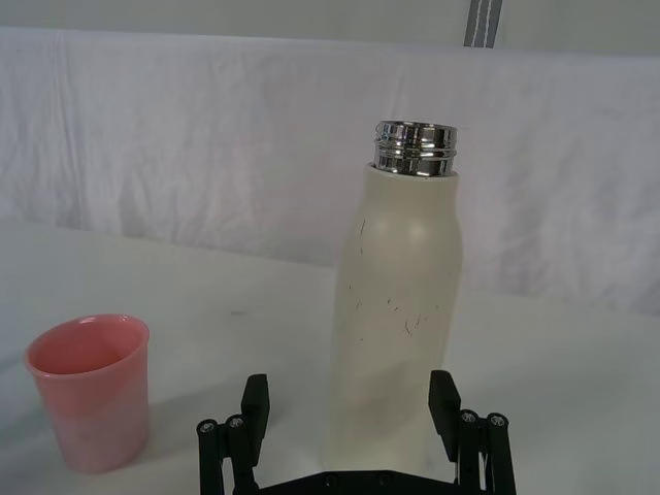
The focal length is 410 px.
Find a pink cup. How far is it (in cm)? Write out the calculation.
Location: (101, 420)
Endpoints: (87, 317), (87, 471)
Size in pixels = 471 - 317 = 154 px
Actual size ~ 9.9 cm
Distance = focal length * actual size / size in pixels = 410 * 9.9 / 154 = 26.4 cm
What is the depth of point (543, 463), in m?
0.287
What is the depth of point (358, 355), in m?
0.216
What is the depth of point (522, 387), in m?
0.367
